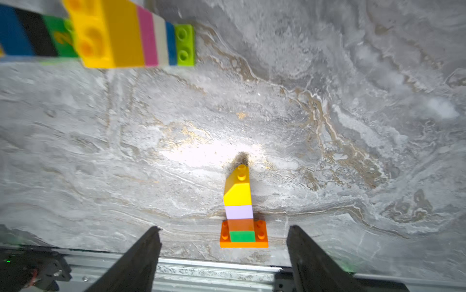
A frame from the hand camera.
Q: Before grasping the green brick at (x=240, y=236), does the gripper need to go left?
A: no
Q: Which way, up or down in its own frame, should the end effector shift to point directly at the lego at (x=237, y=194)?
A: down
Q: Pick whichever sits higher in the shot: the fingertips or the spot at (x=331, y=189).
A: the spot at (x=331, y=189)
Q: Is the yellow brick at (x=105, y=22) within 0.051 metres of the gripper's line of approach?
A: no
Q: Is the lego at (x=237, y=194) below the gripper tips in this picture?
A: no
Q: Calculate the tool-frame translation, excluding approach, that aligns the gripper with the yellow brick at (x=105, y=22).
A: left 5.5 centimetres / up 10.0 centimetres
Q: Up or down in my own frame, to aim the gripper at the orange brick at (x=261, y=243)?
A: down
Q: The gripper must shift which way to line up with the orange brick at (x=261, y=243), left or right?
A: right
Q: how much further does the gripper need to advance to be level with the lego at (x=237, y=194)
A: 7.8 centimetres
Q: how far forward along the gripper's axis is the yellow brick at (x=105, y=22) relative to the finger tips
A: 2.6 centimetres
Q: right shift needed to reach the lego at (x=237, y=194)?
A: yes
